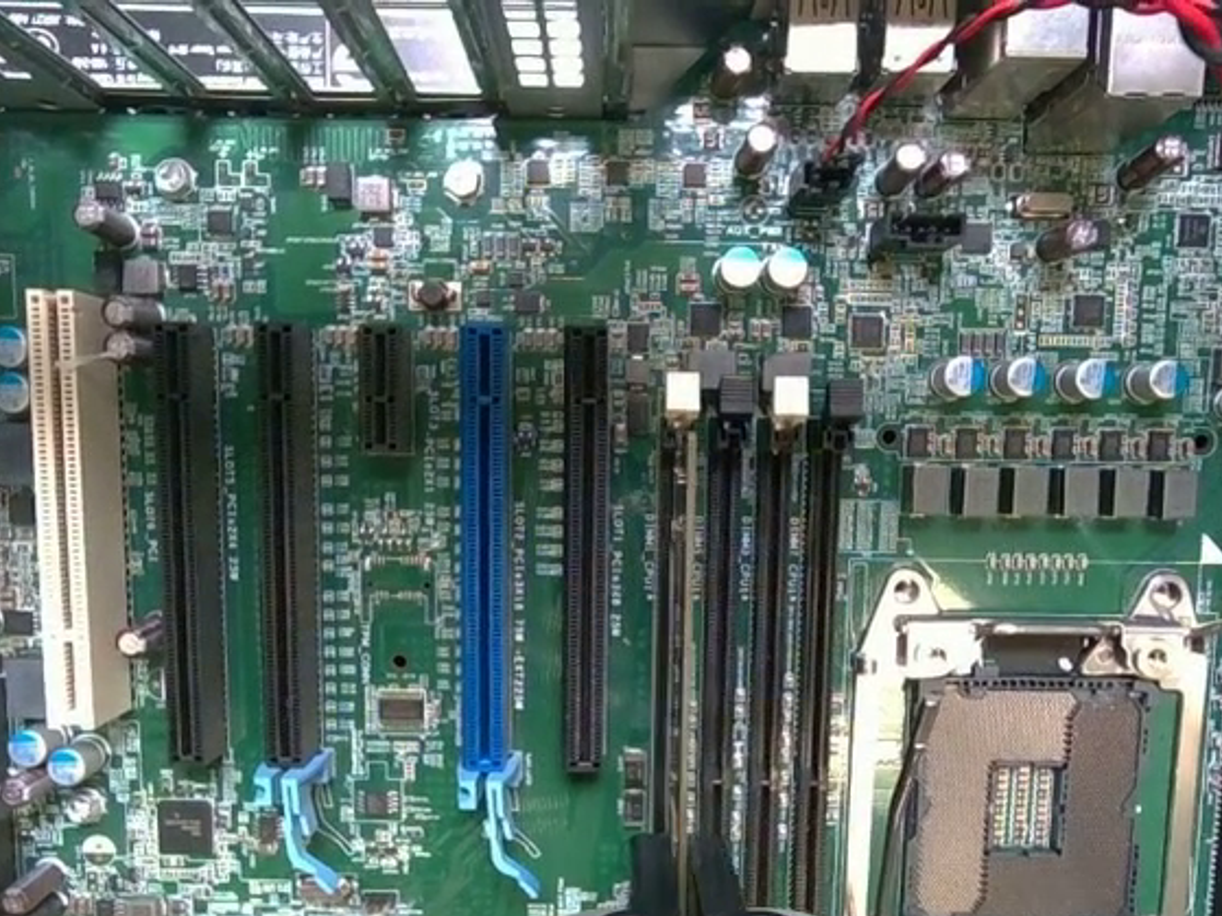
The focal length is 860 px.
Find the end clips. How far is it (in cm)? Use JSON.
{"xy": [678, 396], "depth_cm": 16.1}
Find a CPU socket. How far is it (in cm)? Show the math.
Location: (1024, 812)
Opposite edges: (913, 797), (1133, 813)
Size in pixels = sqrt((1133 - 913)^2 + (813 - 797)^2) = 221 px
Actual size: about 4.9 cm
Depth = focal length * actual size / size in pixels = 860 * 4.9 / 221 = 19.1 cm
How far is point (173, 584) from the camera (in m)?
0.176
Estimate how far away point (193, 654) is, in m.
0.178
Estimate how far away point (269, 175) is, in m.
0.175
